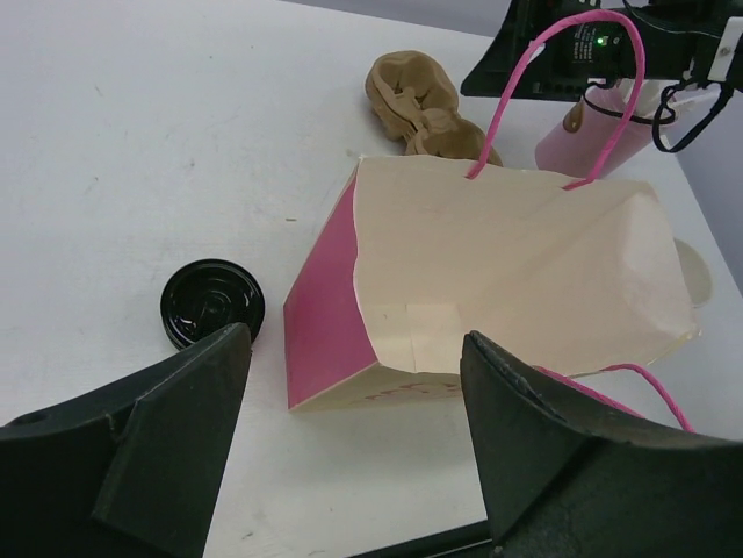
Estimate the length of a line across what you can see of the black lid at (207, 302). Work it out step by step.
True span ≈ 8.9 cm
Edges: (160, 307), (263, 297)
Apparent span = √((263 − 160)² + (307 − 297)²) = 103 px
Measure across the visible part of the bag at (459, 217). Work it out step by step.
True span ≈ 23.1 cm
Edges: (315, 243), (648, 184)
Apparent span = √((648 − 315)² + (243 − 184)²) = 338 px
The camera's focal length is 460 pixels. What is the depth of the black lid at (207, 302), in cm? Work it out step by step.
Distance = focal length × true span ÷ apparent span = 460 × 8.9 ÷ 103 = 39.7 cm
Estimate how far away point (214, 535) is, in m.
0.386
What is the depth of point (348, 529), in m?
0.420
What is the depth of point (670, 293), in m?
0.290
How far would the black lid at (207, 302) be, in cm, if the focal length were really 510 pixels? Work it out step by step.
Distance = focal length × true span ÷ apparent span = 510 × 8.9 ÷ 103 = 44.1 cm
